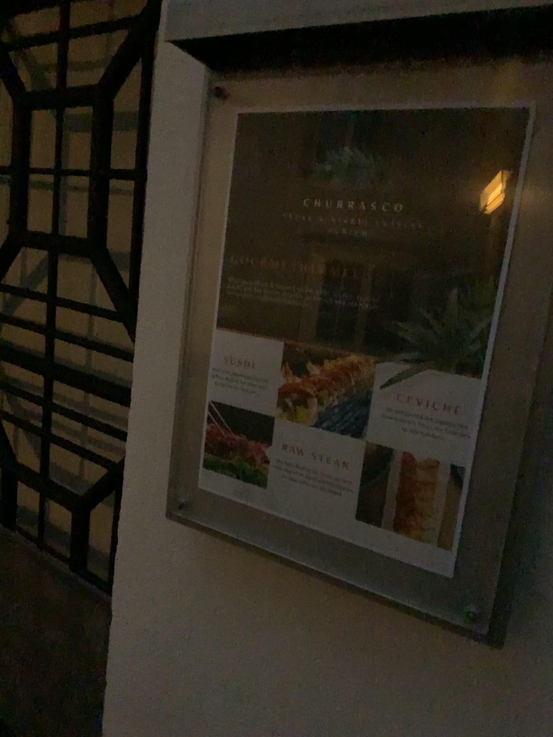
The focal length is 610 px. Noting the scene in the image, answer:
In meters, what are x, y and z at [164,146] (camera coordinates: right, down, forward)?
(-0.14, -0.26, 0.75)

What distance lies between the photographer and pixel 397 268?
57 centimetres

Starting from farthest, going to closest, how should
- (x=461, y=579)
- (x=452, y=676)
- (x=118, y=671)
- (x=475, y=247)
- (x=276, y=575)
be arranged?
1. (x=118, y=671)
2. (x=276, y=575)
3. (x=452, y=676)
4. (x=461, y=579)
5. (x=475, y=247)

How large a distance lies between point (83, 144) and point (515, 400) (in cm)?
139

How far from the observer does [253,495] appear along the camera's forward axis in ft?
2.22

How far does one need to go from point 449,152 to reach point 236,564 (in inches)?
20.7

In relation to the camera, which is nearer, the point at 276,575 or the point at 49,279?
the point at 276,575

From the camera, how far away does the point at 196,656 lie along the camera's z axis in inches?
31.3

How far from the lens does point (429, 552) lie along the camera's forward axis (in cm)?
58

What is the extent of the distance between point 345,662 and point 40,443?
121 centimetres

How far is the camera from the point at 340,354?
606 millimetres

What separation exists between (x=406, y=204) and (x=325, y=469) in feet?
0.89

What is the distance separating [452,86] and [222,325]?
326 millimetres

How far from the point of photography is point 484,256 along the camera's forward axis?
1.73 feet

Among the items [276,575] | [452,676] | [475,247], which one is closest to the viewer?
[475,247]

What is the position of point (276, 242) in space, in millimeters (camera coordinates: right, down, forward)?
(1, -123, 635)

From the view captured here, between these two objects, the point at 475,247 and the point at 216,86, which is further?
the point at 216,86

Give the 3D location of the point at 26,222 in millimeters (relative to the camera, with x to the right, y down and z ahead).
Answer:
(-654, -364, 1602)

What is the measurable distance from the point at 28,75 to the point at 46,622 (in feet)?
4.70

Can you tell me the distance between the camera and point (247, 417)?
0.67 metres

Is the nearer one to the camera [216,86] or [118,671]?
[216,86]

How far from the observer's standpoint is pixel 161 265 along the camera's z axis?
2.50 ft

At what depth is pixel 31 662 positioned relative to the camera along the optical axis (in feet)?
5.38
